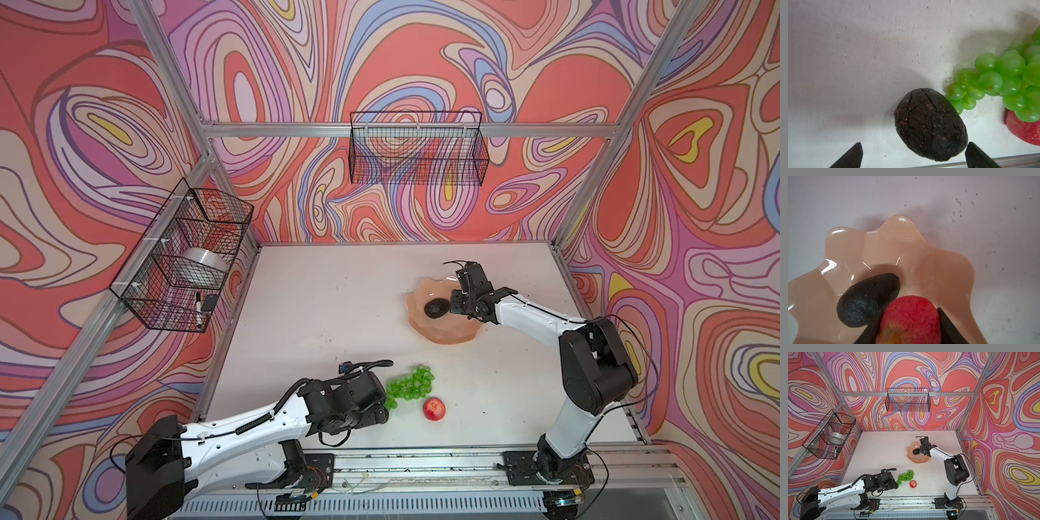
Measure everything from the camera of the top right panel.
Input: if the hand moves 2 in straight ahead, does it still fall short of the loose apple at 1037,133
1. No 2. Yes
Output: 1.
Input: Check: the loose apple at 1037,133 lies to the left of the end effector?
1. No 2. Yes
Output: 1.
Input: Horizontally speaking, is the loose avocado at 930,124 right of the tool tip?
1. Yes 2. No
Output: 1.
